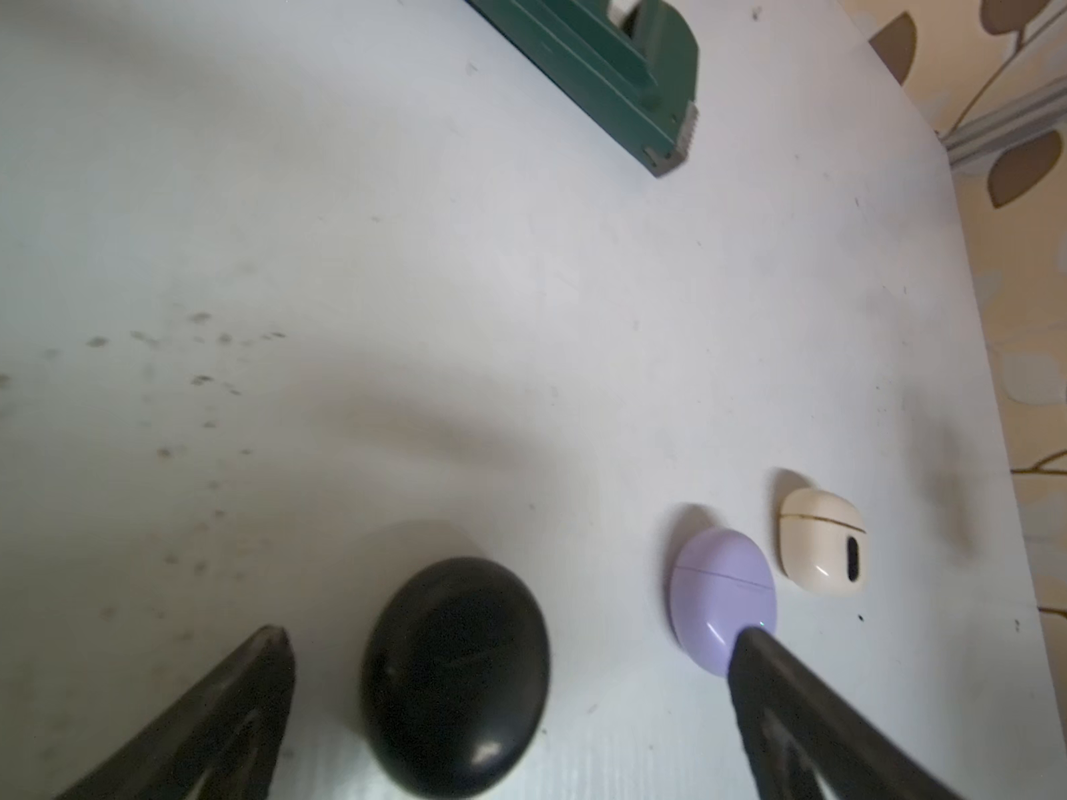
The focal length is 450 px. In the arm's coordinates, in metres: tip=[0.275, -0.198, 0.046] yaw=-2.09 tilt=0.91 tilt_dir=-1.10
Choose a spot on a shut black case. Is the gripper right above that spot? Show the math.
Shut black case: at (455, 679)
Where the gripper would land: (483, 639)
Error right in the picture ≈ -0.007 m
Error up in the picture ≈ -0.006 m
Picture right, in the arm's axes = (cos(yaw), sin(yaw)) = (cos(-2.09), sin(-2.09)) = (-0.496, -0.868)
Picture up, in the arm's axes = (-sin(yaw), cos(yaw)) = (0.868, -0.496)
Move = error right × picture right + error up × picture up = -0.007 × (-0.496, -0.868) + (-0.006) × (0.868, -0.496) = (-0.002, 0.009) m
Target = tip + move = (0.275, -0.198) + (-0.002, 0.009) = (0.273, -0.189) m
Length of the move = √((-0.002)² + 0.009²) = 0.009 m
Lined up (within 0.02 m)? 0.009 < 0.02, so yes
